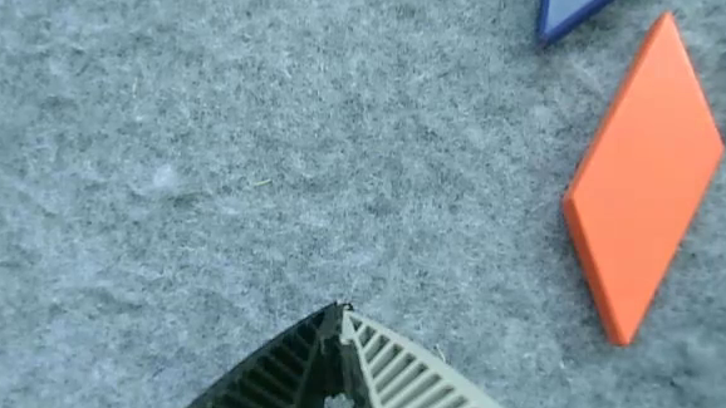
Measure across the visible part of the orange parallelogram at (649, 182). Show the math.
True size ≈ 2.6 cm
Edge pixels: (587, 151), (698, 206)
Apparent size = sqrt((698 - 587)^2 + (206 - 151)^2) = 124 px
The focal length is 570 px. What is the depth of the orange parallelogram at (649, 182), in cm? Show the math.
Depth = focal length * true size / apparent size = 570 * 2.6 / 124 = 12.0 cm
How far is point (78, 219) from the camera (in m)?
0.14
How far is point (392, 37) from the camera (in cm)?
13.9
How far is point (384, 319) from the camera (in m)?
0.13
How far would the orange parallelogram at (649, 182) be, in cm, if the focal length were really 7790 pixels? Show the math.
Depth = focal length * true size / apparent size = 7790 * 2.6 / 124 = 163.3 cm
